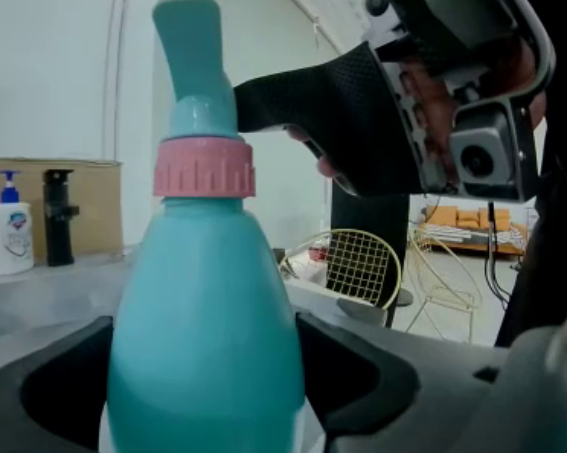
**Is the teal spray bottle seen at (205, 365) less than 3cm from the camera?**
no

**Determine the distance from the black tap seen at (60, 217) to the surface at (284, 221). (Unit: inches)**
54.3in

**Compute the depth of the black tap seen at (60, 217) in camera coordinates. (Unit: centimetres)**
20.7cm

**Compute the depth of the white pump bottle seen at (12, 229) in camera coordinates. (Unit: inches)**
7.7in

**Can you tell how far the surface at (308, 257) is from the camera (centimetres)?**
153.9cm

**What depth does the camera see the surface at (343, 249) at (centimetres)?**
129.9cm

